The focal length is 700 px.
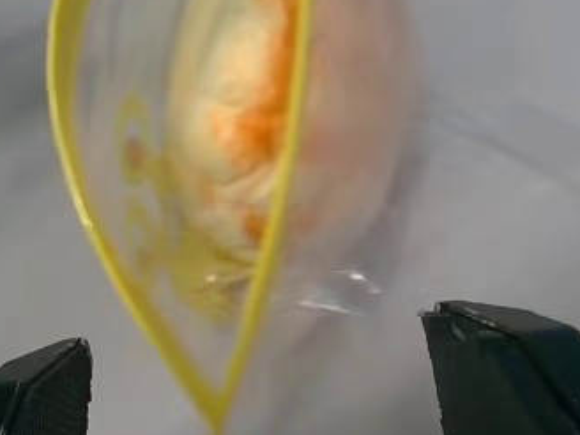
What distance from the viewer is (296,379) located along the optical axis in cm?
17.7

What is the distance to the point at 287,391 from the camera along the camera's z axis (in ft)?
0.57

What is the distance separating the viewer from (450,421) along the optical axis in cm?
9.3

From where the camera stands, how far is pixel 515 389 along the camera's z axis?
0.07m

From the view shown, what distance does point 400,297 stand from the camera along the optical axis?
0.20m

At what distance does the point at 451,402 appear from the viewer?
0.300 feet

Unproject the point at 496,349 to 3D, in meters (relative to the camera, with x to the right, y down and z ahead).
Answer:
(0.022, 0.014, 0.078)

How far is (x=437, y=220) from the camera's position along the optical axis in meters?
0.22

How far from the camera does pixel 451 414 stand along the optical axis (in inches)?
3.61

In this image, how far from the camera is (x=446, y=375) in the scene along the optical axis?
0.09m
